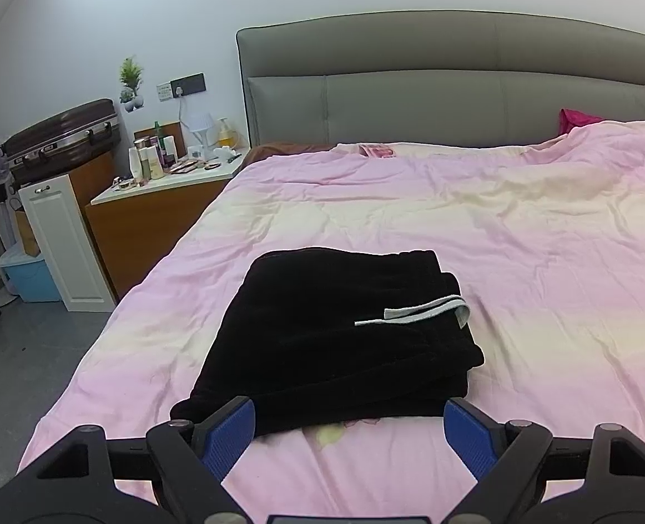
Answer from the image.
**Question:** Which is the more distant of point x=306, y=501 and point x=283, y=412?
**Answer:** point x=283, y=412

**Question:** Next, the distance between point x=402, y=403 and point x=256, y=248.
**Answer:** 46.4 cm

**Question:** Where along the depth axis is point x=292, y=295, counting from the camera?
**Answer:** 54.8 cm

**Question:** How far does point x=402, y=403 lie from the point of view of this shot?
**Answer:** 43.3 cm

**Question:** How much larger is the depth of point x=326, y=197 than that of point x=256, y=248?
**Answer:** 19.8 cm

